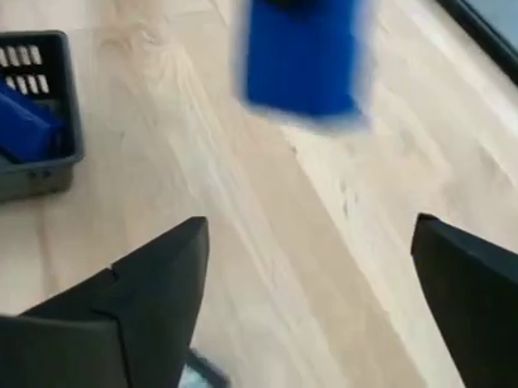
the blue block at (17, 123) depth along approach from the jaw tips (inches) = 5.9
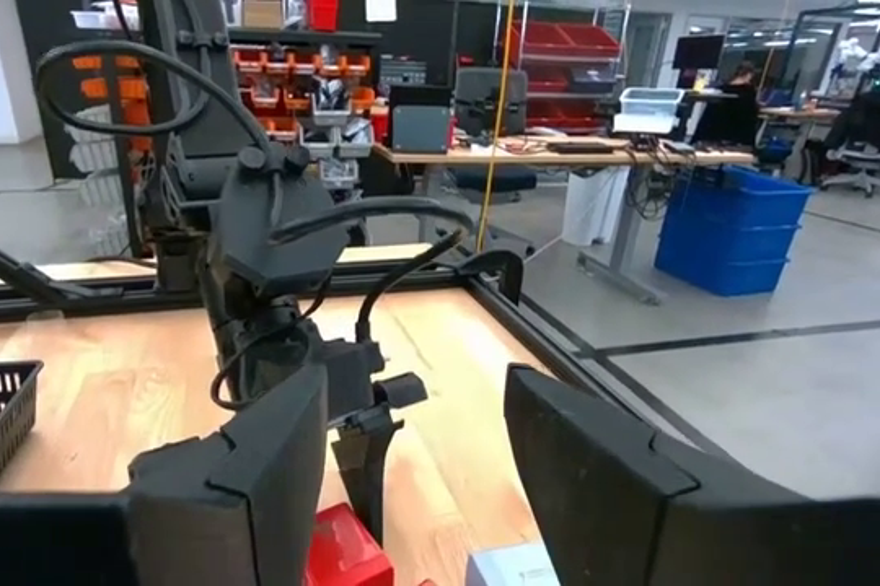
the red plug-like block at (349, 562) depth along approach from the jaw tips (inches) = 4.8
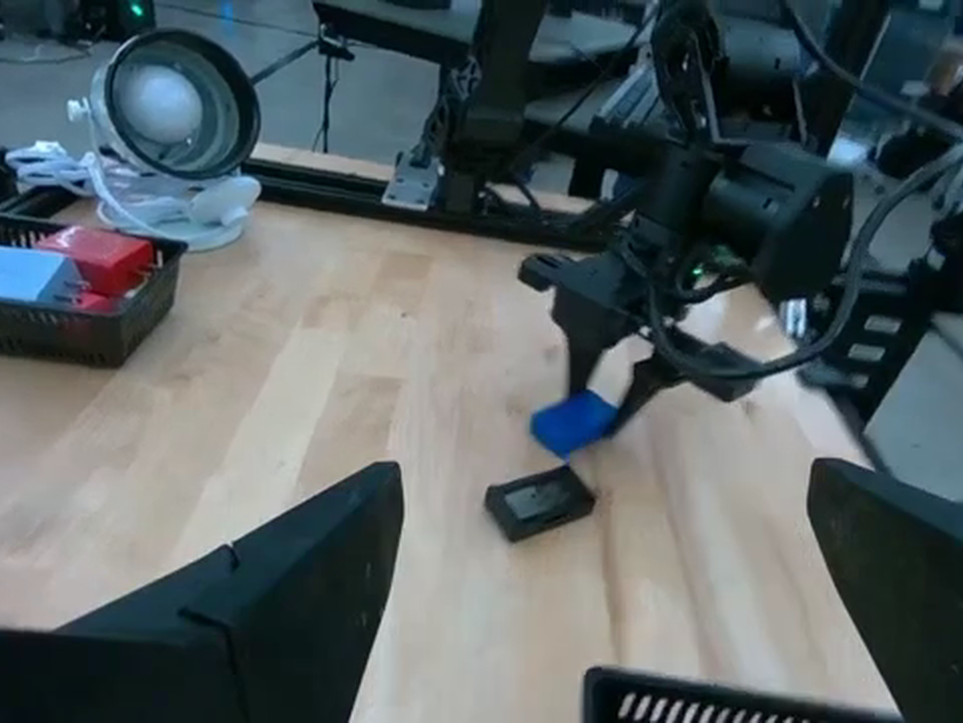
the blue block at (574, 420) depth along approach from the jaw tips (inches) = 12.8
